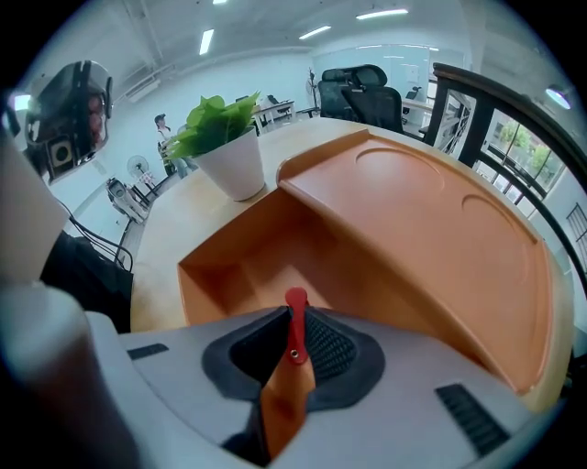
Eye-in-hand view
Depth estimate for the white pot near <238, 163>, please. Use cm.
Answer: 17.8 cm
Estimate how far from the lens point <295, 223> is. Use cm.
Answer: 16.7 cm
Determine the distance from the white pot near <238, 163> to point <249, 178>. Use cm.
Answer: 3.3 cm
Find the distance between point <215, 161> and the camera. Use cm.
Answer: 16.3 cm
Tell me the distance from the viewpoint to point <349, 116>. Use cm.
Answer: 146.6 cm
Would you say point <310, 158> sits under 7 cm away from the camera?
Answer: no
